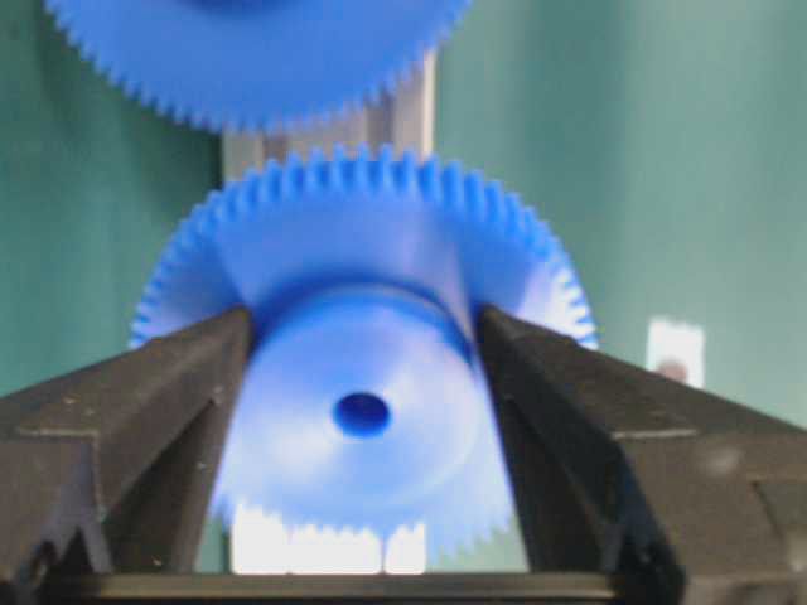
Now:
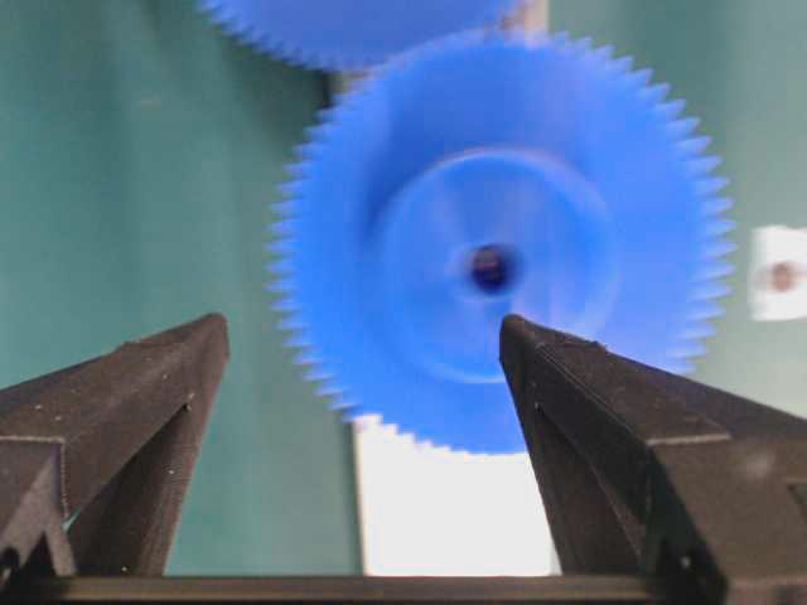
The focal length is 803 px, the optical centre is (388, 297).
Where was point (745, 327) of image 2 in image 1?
hidden
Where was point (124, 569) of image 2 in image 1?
on the gripper
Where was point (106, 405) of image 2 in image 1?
on the gripper
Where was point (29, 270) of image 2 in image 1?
out of view
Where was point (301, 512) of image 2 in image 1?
hidden
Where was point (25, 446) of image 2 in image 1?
on the gripper
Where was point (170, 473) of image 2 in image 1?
on the gripper
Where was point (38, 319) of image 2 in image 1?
out of view
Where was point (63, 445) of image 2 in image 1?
on the gripper
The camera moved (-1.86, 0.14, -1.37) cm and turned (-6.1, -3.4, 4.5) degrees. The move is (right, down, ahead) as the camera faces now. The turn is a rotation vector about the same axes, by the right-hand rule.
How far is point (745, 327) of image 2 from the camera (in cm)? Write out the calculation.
Same point in image 1: hidden, so can't triangulate
Depth by eye: about 24.0 cm
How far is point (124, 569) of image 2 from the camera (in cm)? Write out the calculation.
Same point in image 1: it moves with the camera, so can't triangulate
Depth by eye: about 10.4 cm
